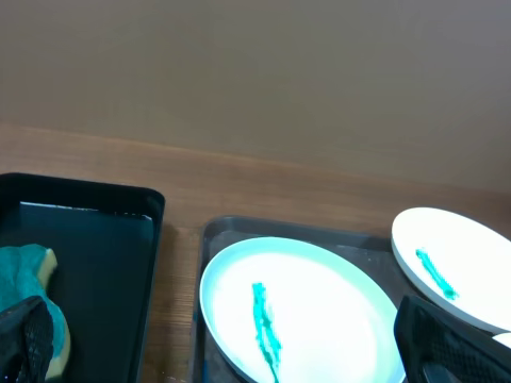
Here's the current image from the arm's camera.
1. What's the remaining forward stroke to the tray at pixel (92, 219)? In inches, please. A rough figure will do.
Still 10 in.
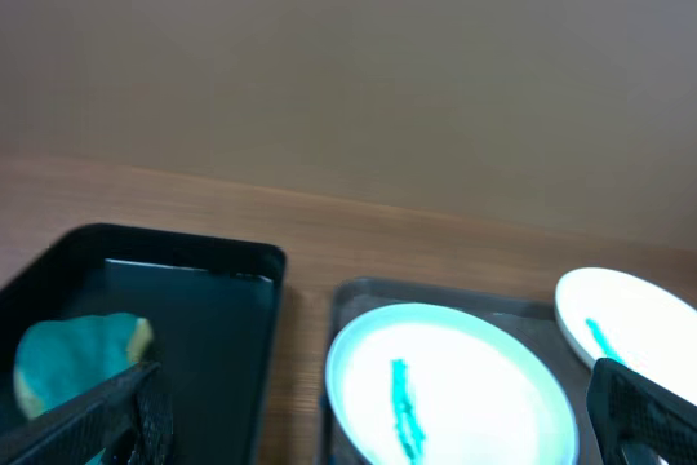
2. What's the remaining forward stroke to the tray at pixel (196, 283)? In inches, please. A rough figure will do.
Still 10 in.
